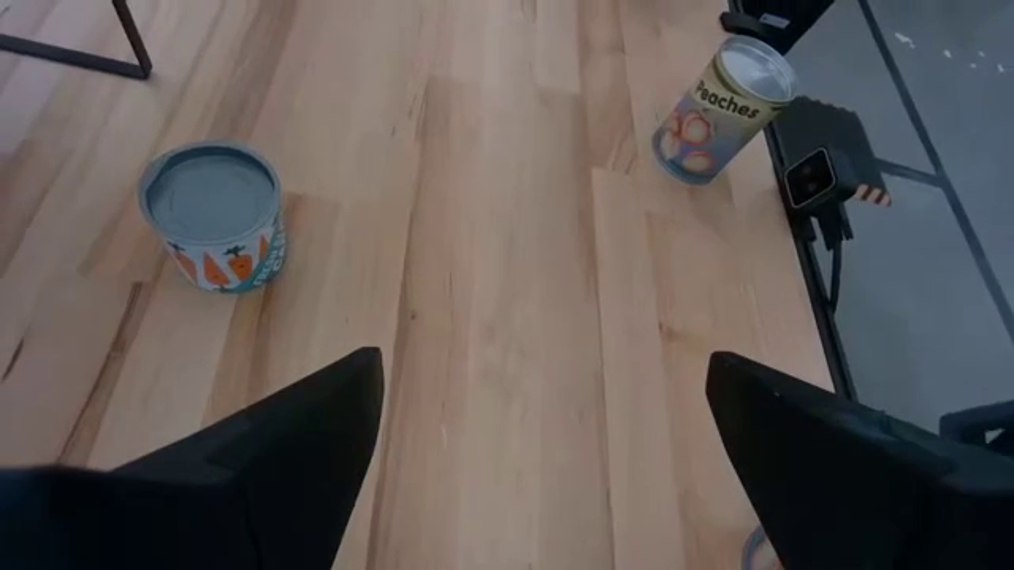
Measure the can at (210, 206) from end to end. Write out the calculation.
Physical span: about 8.0 cm
Edge pixels: (204, 142), (220, 290)
Span in the image = sqrt((220 - 204)^2 + (290 - 142)^2) = 149 px
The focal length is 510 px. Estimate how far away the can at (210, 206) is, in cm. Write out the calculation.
Depth = focal length * physical span / span in the image = 510 * 8.0 / 149 = 27.4 cm
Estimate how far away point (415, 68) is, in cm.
41.5
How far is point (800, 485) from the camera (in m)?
0.080
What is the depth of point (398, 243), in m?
0.342
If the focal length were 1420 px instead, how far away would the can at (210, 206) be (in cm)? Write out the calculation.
Depth = focal length * physical span / span in the image = 1420 * 8.0 / 149 = 76.2 cm
